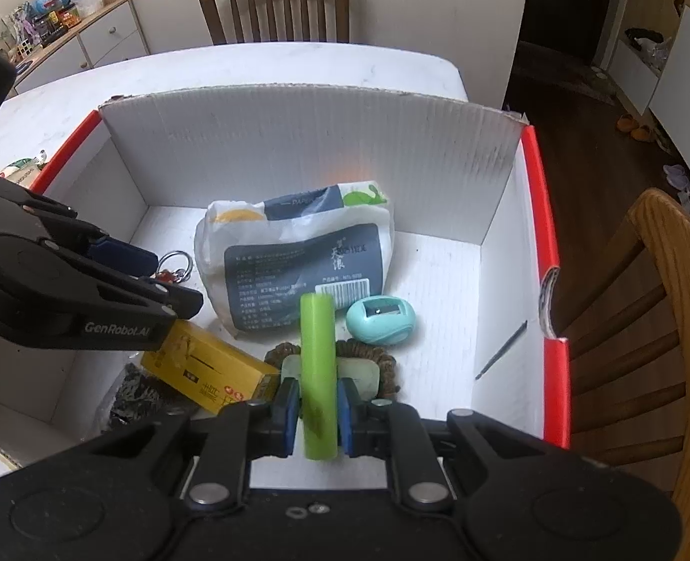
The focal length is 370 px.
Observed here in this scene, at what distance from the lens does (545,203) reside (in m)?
0.14

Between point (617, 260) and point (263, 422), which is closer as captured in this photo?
point (263, 422)

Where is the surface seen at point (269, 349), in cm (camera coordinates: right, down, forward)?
(-4.2, 3.8, 20.2)

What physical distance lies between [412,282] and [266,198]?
0.352 ft

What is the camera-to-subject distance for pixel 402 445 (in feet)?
0.24

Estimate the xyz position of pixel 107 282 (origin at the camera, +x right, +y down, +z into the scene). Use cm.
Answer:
(-9.8, 0.0, 13.0)

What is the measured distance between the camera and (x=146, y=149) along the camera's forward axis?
0.21m

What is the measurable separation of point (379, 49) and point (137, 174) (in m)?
0.33

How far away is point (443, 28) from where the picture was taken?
82.9 cm

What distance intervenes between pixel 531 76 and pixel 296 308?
7.409ft

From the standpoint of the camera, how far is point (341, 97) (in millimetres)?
171

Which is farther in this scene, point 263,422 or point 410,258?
point 410,258

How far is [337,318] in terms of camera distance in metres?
0.21

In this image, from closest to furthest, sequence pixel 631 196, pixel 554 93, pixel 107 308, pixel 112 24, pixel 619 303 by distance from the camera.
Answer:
pixel 107 308 < pixel 112 24 < pixel 619 303 < pixel 631 196 < pixel 554 93

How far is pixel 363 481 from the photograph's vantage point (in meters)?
0.16

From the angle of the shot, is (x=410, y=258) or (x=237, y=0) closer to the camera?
(x=410, y=258)

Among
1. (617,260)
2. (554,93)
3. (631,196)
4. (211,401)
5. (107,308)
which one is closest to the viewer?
(107,308)

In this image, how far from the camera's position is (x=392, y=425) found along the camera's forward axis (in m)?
0.08

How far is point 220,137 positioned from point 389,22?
952 mm

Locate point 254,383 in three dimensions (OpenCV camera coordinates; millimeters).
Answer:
(-42, 48, 164)

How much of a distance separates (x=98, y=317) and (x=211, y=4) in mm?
1085

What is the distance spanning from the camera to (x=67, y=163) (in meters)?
0.17

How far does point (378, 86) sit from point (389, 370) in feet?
0.96
